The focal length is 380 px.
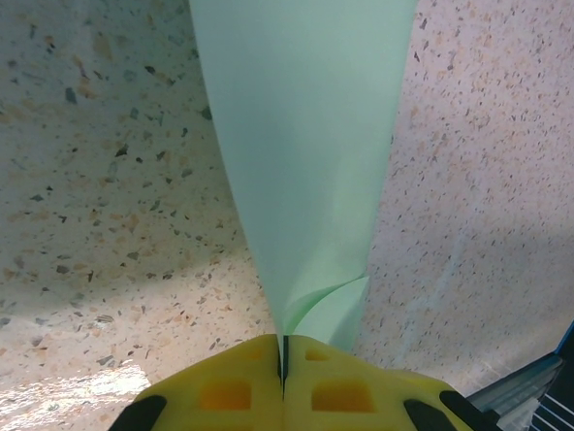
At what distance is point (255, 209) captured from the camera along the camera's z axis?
11.6 centimetres

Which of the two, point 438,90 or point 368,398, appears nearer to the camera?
point 368,398

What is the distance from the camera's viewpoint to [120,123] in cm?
8.3

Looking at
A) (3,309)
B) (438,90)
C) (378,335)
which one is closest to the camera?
(3,309)

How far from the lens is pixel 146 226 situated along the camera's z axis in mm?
97

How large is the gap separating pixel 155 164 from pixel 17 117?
0.096 feet

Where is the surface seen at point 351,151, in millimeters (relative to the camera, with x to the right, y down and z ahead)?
(22, -22, 129)

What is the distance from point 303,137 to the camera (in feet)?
0.379

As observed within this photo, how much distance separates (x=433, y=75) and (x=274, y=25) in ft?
0.231

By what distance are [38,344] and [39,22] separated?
0.242ft

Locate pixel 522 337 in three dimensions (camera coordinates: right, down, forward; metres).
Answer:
(0.228, 0.118, 0.366)

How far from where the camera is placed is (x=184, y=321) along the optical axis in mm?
117

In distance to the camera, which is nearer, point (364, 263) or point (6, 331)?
point (6, 331)

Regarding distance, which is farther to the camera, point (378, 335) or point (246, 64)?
point (378, 335)

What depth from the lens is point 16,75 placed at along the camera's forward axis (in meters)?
0.069

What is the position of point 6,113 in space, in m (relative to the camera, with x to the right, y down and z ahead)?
(-0.054, -0.020, 0.071)

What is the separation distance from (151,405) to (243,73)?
77mm

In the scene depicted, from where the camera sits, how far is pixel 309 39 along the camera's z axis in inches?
4.06

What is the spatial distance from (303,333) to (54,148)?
111mm

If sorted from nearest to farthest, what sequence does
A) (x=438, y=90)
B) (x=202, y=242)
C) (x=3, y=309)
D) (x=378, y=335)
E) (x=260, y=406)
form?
(x=260, y=406) < (x=3, y=309) < (x=202, y=242) < (x=438, y=90) < (x=378, y=335)

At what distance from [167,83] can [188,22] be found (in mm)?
14

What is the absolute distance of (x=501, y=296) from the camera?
0.923ft

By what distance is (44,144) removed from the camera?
0.250 ft
